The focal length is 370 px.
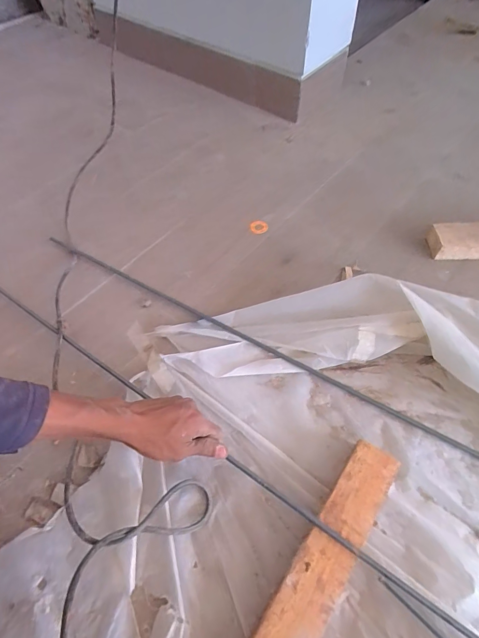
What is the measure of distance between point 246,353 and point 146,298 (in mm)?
193

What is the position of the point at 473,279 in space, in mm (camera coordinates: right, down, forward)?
(397, -67, 624)

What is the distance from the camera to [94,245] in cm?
66.6

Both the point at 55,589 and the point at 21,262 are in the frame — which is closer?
the point at 55,589

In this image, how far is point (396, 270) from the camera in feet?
2.095

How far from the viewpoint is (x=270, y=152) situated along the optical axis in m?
0.835

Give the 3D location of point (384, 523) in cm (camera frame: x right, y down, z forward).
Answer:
(16.8, 23.7, 42.7)

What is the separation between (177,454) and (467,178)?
2.629ft

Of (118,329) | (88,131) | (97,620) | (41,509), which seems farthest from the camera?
(88,131)

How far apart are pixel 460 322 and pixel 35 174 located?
36.65 inches

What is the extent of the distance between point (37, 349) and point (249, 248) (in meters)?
0.385

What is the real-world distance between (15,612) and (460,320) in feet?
2.009

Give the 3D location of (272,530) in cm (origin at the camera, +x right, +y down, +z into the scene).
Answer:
(3.7, 24.3, 42.2)

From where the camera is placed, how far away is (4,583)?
40.0 centimetres

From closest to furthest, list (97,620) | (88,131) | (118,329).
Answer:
(97,620) → (118,329) → (88,131)

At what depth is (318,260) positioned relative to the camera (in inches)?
25.36

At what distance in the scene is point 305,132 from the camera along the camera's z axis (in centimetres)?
87.0

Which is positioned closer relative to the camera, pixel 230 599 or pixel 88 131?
pixel 230 599

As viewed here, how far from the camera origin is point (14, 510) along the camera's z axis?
1.433 ft

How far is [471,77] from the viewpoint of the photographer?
41.12 inches

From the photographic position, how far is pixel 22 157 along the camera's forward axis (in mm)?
911

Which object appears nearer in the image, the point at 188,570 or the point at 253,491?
the point at 188,570

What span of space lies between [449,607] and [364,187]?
0.688 m
